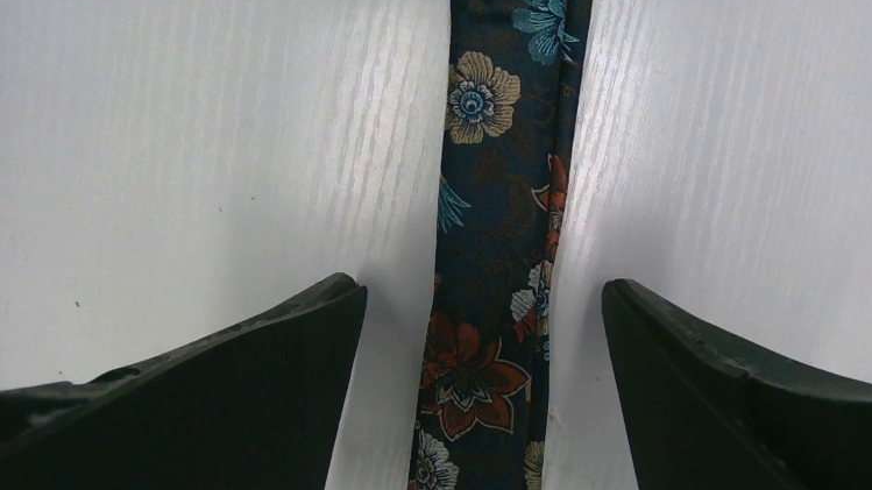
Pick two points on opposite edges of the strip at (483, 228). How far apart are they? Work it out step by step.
True span: about 3.6 cm
Endpoints: (436, 225), (559, 235)
Apparent span = sqrt((559 - 436)^2 + (235 - 225)^2) = 123 px
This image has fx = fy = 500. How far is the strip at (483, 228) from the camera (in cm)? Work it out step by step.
Depth = focal length * true span / apparent span = 500 * 3.6 / 123 = 14.6 cm
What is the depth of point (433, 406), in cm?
14.9
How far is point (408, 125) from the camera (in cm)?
15.3
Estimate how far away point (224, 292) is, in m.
0.160
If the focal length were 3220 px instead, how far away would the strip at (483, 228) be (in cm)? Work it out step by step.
Depth = focal length * true span / apparent span = 3220 * 3.6 / 123 = 94.2 cm
